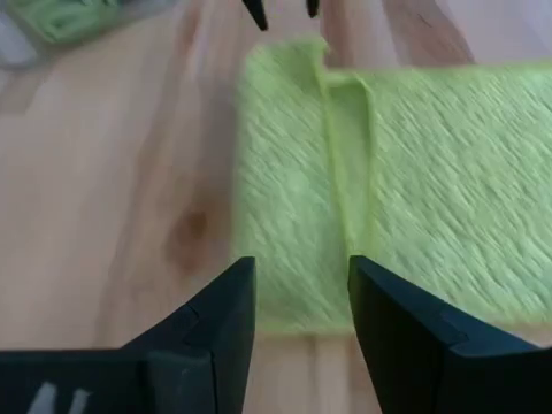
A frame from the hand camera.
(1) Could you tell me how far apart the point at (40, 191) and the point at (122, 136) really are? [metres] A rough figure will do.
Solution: 0.05
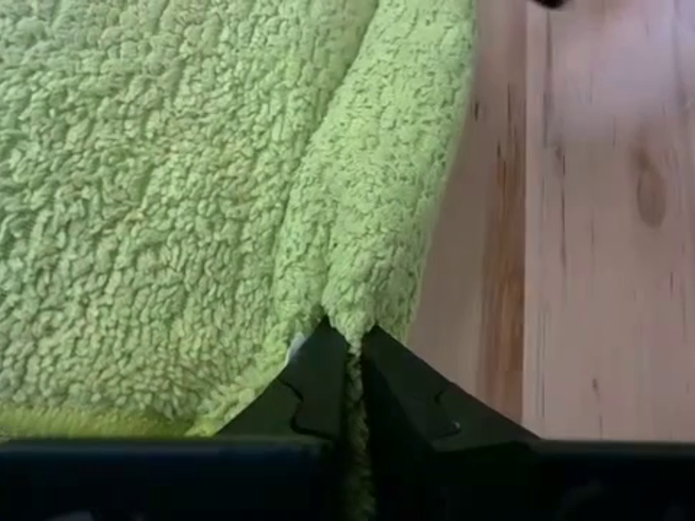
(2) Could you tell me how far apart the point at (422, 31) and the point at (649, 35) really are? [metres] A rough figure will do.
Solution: 0.12
